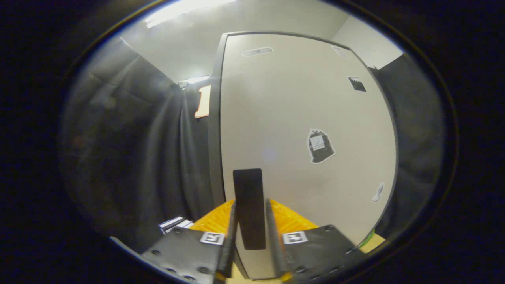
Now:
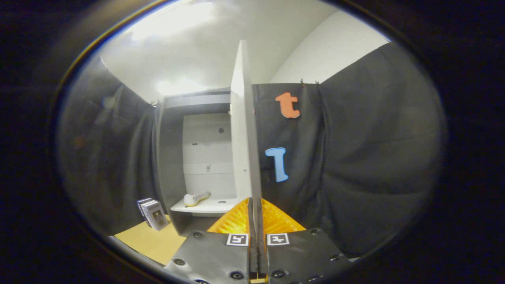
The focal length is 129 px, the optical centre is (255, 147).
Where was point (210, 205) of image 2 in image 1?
hidden
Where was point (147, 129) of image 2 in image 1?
[174, 118]
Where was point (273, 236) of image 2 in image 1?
on the gripper
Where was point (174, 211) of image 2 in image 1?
hidden
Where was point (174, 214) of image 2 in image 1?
hidden
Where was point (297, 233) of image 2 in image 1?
on the gripper
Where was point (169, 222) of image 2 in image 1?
hidden
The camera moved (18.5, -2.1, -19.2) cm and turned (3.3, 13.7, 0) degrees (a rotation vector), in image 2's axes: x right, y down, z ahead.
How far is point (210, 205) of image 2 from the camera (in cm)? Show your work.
In image 1: hidden, so can't triangulate
Depth by eye ≈ 50.4 cm
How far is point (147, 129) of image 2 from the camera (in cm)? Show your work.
In image 1: (174, 118)
Lens distortion: too large to triangulate
Depth by eye ≈ 77.2 cm
